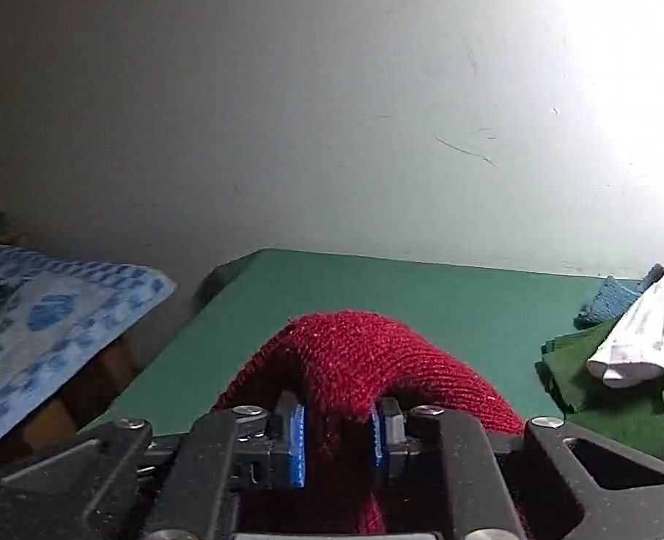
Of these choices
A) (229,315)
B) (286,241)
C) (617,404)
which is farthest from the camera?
(286,241)

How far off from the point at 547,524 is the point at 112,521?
0.063 m

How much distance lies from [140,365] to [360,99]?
0.580m

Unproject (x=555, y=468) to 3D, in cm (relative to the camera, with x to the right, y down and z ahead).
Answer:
(3.4, 3.0, 7.5)

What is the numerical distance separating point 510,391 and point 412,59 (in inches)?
12.59

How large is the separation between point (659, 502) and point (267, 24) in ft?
1.876

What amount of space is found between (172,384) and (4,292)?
0.404 m

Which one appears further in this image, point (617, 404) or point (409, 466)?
point (617, 404)

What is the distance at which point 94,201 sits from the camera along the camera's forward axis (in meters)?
0.791

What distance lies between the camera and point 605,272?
531mm

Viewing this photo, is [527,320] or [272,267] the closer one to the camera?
[527,320]

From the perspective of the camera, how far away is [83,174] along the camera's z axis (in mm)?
769

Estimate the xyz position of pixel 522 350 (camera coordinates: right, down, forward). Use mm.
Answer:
(170, 72, 466)

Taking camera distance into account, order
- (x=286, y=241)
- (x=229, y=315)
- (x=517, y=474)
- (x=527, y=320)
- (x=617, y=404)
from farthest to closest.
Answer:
(x=286, y=241)
(x=229, y=315)
(x=527, y=320)
(x=617, y=404)
(x=517, y=474)

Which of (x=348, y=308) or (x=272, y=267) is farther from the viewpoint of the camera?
(x=272, y=267)

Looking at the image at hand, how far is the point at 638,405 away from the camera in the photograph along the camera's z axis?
338 millimetres

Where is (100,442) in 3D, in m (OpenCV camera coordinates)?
(-0.039, 0.030, 0.085)

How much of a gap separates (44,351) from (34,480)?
59.6 centimetres

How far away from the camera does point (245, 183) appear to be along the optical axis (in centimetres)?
66.3

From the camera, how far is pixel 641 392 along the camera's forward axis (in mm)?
344

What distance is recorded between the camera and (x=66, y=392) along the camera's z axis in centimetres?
67.9

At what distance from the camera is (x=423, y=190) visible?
1.876 feet

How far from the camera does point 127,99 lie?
666 millimetres
